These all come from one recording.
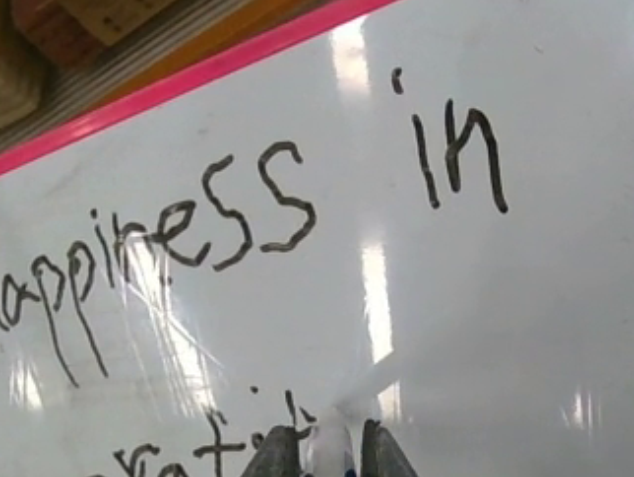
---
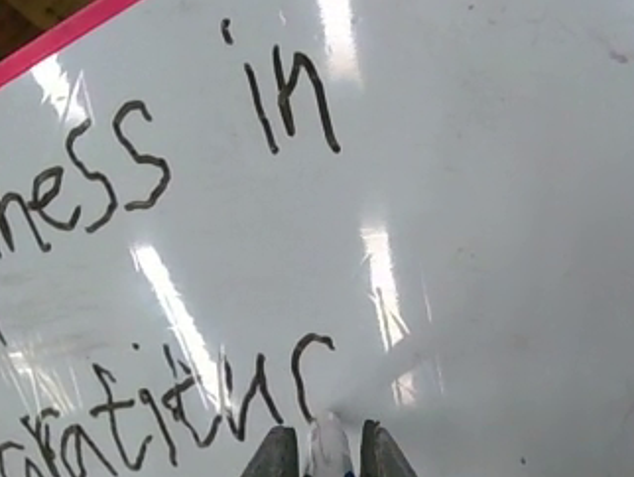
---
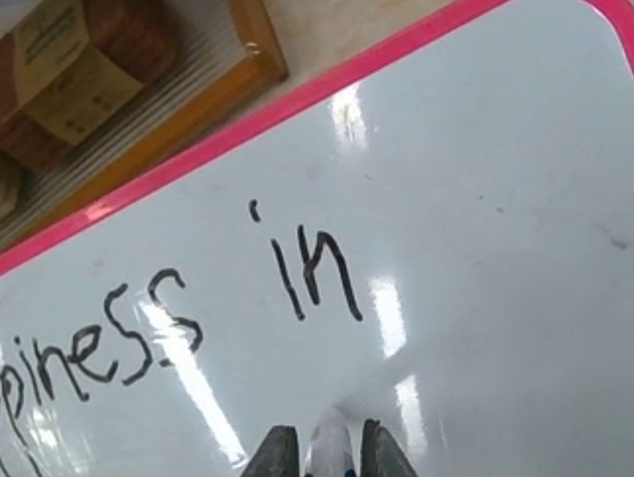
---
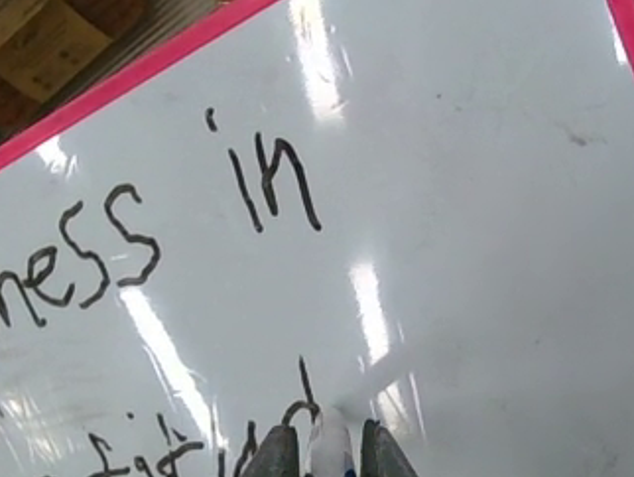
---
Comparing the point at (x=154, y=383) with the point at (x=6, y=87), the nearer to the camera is the point at (x=154, y=383).
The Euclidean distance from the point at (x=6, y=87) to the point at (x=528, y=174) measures 48.3 cm.
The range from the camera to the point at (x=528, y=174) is 19.2 cm.
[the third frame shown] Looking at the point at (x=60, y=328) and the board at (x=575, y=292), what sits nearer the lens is the board at (x=575, y=292).
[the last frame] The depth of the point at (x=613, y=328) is 18.7 cm.
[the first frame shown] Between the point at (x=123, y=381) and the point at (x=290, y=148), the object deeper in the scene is the point at (x=123, y=381).
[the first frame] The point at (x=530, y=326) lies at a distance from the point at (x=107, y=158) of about 13.5 cm.
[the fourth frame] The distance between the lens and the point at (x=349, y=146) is 20.9 cm.
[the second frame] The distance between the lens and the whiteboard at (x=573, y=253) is 18.4 cm.
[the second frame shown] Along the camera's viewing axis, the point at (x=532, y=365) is 19.2 cm out.
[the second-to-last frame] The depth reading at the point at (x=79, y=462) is 26.5 cm.
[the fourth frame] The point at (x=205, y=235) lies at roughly 22.9 cm from the camera.
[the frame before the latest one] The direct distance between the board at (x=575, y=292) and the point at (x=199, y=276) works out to 11.0 cm.
